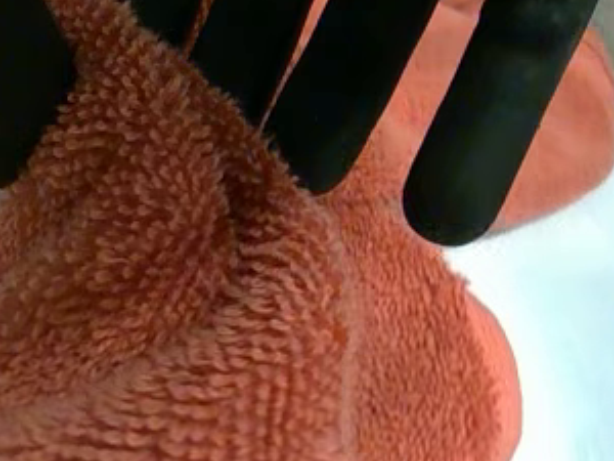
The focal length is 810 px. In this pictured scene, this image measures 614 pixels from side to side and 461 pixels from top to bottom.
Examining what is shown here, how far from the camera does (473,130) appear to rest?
0.413 feet

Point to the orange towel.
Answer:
[152,388]

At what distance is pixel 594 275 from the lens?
1.456 feet

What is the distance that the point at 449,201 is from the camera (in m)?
0.128

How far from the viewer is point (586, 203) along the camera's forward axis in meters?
0.507

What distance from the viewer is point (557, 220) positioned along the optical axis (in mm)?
450

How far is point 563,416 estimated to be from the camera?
329 millimetres

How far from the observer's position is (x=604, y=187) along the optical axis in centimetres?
55.6

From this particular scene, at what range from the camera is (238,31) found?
132 mm

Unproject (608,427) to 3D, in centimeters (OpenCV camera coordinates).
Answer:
(12.4, 8.2, 35.3)
